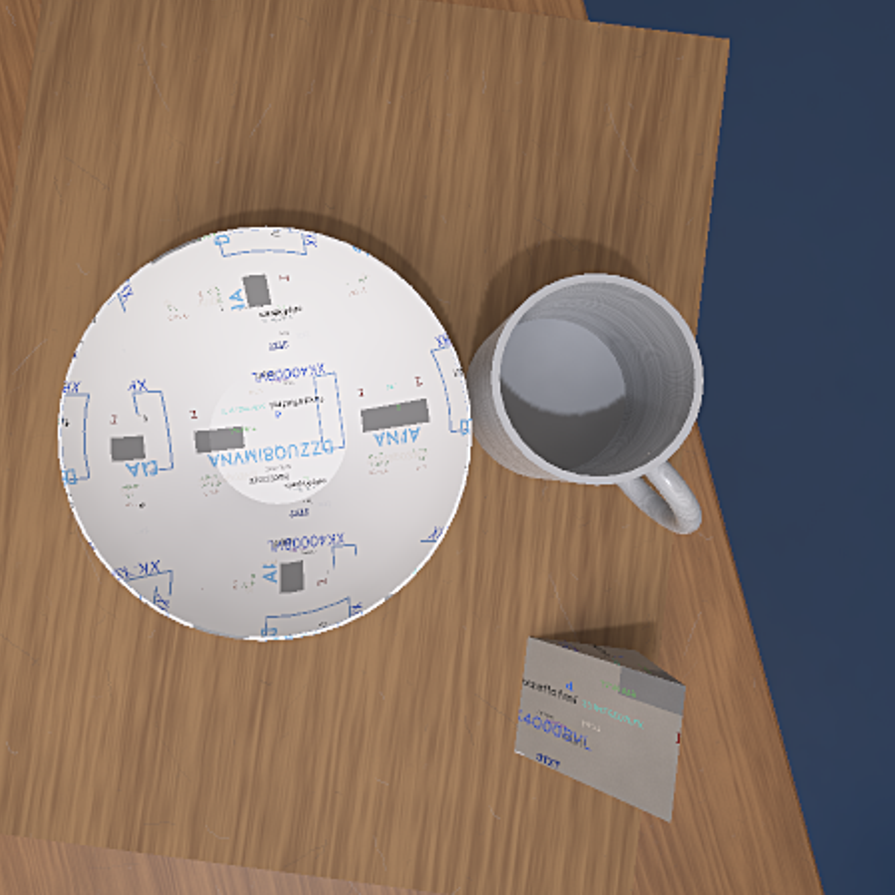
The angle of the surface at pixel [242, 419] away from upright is 90 degrees.
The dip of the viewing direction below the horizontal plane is 85 degrees.
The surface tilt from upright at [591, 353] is 90 degrees.
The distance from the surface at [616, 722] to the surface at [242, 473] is 7.7 inches.
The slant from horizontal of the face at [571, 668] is 52 degrees.
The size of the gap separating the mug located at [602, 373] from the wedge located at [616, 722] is 2.3 inches.
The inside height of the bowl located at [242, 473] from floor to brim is 2.2 inches.
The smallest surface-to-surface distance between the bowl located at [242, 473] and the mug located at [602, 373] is 0.2 inches.
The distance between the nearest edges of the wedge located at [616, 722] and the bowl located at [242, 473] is 3.4 inches.
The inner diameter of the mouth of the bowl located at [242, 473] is 6.5 inches.
